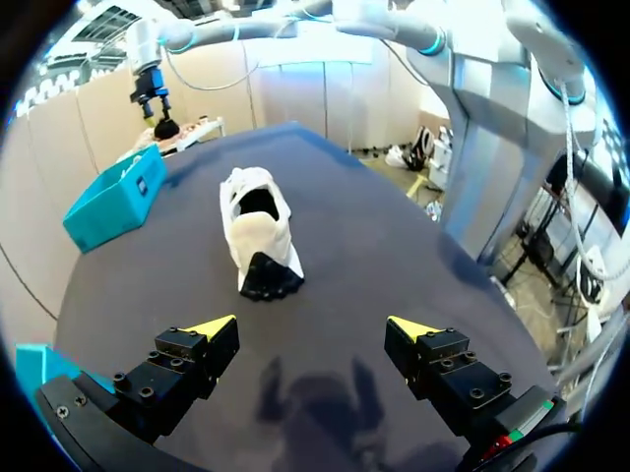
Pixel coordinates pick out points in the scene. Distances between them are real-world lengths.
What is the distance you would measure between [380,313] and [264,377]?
16.5 centimetres

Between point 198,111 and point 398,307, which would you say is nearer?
point 398,307

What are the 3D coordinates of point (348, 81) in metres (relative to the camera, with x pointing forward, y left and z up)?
(1.764, -0.390, 1.750)

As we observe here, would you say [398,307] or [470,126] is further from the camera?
[470,126]

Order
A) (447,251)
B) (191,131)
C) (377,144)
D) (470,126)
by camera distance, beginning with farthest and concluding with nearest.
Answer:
(377,144) > (191,131) > (470,126) > (447,251)

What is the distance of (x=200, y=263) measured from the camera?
321mm

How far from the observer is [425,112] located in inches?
88.04

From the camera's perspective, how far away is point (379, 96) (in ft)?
6.488

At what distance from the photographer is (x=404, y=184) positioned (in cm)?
200.8

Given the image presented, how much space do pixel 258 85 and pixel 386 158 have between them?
1.746 m

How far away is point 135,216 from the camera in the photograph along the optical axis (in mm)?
388

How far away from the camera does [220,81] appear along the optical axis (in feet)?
4.903

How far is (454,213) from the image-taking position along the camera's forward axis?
1.966 ft

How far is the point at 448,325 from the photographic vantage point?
22.2 centimetres

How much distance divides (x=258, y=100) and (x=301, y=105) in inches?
18.51

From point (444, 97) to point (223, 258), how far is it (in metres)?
0.727

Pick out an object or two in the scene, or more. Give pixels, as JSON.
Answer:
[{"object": "beige laced mesh sneaker", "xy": [262, 231]}]

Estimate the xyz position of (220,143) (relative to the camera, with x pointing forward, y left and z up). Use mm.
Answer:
(842, 444, 465)
